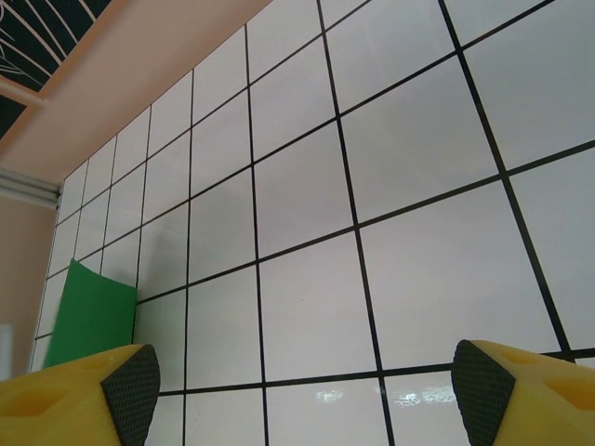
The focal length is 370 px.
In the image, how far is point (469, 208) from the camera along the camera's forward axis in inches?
8.73

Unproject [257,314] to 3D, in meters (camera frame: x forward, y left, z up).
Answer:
(0.306, 0.033, -0.073)

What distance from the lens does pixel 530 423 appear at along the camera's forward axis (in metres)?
0.064

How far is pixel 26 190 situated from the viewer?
730mm

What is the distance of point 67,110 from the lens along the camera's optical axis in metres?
0.567

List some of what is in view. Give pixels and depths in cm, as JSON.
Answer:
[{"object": "paper", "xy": [88, 316], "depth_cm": 37.8}]

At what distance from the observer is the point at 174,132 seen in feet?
1.565

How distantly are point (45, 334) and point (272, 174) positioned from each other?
1.639 ft

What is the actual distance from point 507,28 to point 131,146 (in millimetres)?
500

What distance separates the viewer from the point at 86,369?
0.076 metres

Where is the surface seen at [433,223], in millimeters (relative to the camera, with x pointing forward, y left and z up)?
(233, -87, 2)

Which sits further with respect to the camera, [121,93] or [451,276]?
[121,93]

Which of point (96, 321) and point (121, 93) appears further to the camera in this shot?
point (121, 93)

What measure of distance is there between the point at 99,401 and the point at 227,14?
47.9cm

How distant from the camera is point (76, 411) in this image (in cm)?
6.3

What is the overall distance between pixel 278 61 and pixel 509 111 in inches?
9.32

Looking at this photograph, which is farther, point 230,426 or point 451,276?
point 230,426

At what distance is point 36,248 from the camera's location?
0.729m
